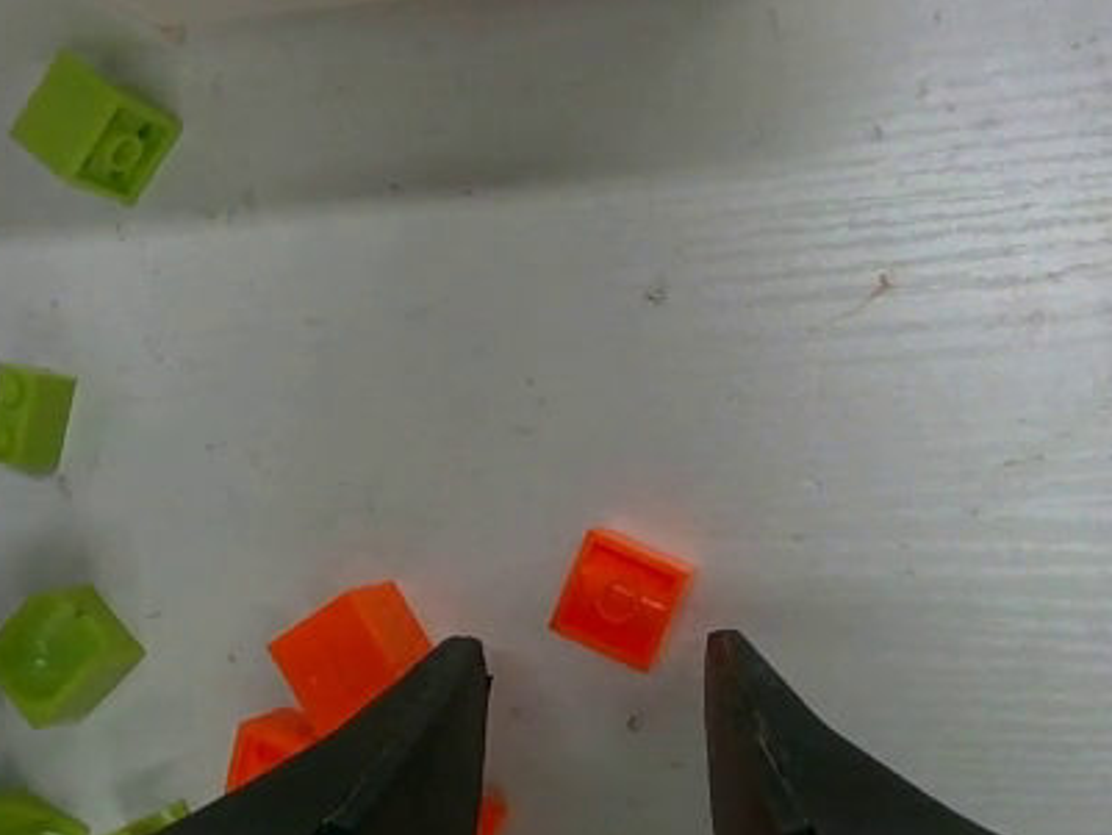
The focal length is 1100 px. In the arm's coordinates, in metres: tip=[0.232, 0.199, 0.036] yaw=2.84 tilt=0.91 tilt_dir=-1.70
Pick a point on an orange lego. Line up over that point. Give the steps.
Orange lego: at (622, 592)
Going straight down, the gripper lands at: (606, 651)
Gap right in the picture: about 0.001 m
Gap up in the picture: about 0.009 m
Picture right, in the arm's axes = (cos(yaw), sin(yaw)) = (cos(2.84), sin(2.84)) = (-0.955, 0.297)
Picture up, in the arm's axes = (-sin(yaw), cos(yaw)) = (-0.297, -0.955)
Move = gap right * picture right + gap up * picture up = 0.001 * (-0.955, 0.297) + 0.009 * (-0.297, -0.955) = (-0.004, -0.008) m
Target = tip + move = (0.232, 0.199) + (-0.004, -0.008) = (0.228, 0.191) m
Distance to move = sqrt((-0.004)^2 + (-0.008)^2) = 0.009 m
Already lined up (within 0.02 m)? 0.009 < 0.02, so yes
